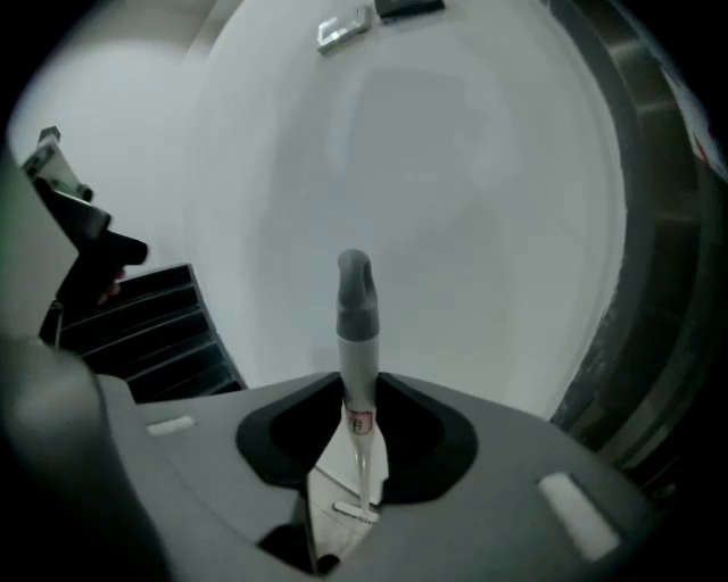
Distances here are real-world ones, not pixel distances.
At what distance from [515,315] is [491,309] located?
0.93 inches

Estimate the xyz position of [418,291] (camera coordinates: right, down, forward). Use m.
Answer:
(0.053, 0.003, 0.169)

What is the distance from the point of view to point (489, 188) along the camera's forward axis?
0.115m

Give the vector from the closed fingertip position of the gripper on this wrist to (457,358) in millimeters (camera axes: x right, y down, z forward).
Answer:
(103, 19, 52)

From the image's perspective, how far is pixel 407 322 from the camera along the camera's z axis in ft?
0.591

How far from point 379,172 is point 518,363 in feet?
0.791

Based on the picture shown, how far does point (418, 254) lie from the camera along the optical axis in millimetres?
161

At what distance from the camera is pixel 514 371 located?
0.133 m

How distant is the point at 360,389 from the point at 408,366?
11.3 cm

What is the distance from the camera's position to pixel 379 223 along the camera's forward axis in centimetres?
17.1

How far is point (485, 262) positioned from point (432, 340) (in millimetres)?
93

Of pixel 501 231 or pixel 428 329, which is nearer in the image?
pixel 501 231

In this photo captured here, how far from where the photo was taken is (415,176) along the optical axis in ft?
0.468

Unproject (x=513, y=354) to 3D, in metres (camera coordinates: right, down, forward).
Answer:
(0.145, 0.064, 0.131)

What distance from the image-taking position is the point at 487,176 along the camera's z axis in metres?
0.113

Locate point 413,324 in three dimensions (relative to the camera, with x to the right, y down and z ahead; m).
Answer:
(0.051, 0.038, 0.177)

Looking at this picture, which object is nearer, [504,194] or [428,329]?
[504,194]

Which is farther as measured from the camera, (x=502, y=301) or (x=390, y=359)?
(x=390, y=359)

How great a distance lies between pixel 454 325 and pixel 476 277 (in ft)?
0.165

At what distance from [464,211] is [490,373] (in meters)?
0.162

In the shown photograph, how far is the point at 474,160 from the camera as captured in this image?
0.114 m

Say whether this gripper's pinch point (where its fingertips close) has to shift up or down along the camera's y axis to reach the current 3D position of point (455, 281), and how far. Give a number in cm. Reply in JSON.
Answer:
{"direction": "up", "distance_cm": 6.0}

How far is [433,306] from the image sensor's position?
16.3 cm

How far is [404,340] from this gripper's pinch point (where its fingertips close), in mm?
94
